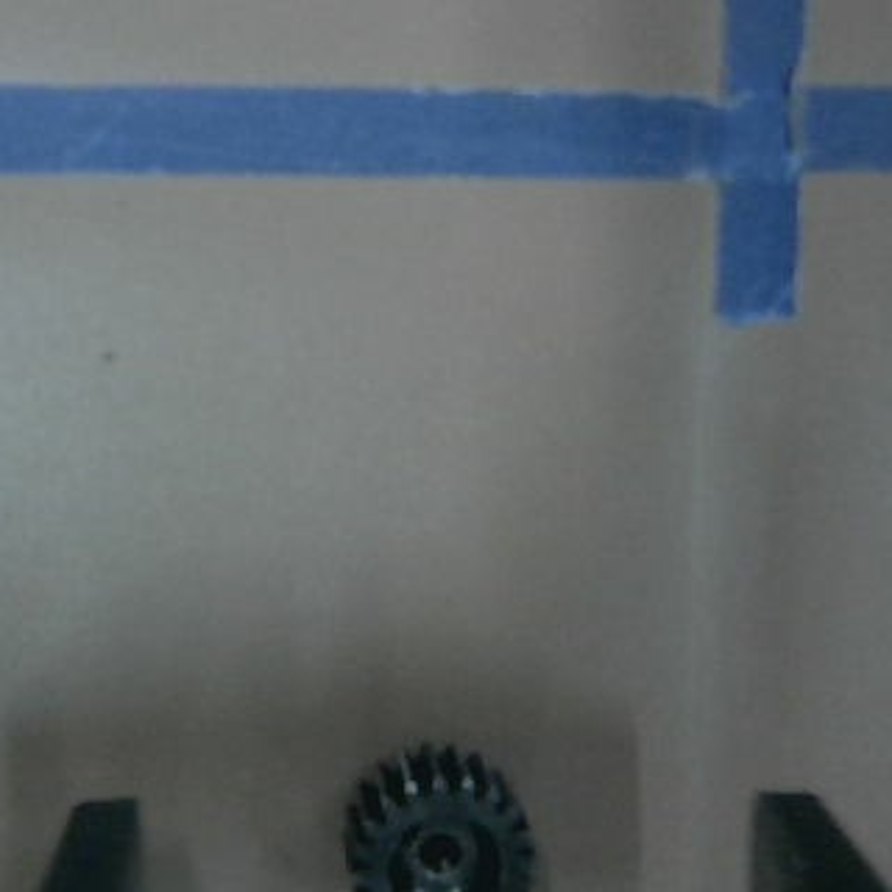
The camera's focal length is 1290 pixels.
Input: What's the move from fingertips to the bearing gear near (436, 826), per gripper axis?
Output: For the jaws to reach the bearing gear near (436, 826), they need to travel 0.1 centimetres left, 0.6 centimetres up and 0.6 centimetres back.
